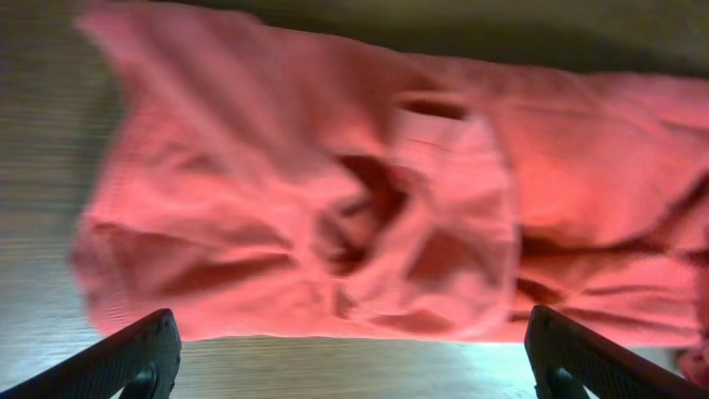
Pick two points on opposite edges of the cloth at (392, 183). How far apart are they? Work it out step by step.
Real span ≈ 13.0 cm
Edge pixels: (388, 337), (396, 54)
Apparent span = √((396 − 388)² + (337 − 54)²) = 283 px
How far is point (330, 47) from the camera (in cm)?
13.5
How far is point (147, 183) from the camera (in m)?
0.145
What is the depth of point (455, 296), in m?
0.150
